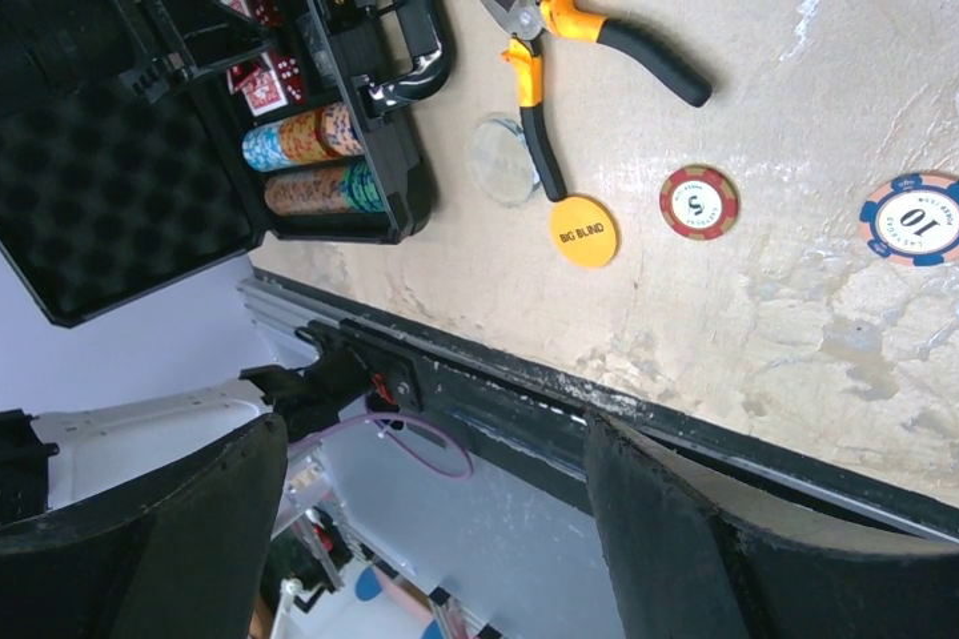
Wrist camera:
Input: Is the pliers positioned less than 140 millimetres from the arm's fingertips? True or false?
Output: false
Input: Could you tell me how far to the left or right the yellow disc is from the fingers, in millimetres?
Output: right 91
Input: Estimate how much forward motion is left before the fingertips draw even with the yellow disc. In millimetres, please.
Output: 205
